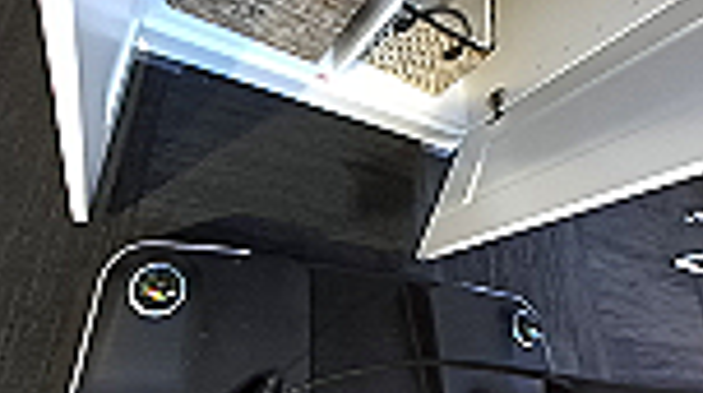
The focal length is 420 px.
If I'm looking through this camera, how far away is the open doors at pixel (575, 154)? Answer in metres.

about 0.670 metres

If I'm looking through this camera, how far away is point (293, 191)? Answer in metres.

about 0.849 metres

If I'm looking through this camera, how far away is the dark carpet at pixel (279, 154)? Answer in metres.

about 0.861 metres

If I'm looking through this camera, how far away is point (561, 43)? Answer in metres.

about 0.879 metres

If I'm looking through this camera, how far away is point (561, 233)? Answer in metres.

about 1.248 metres

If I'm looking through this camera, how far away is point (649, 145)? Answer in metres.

about 0.555 metres

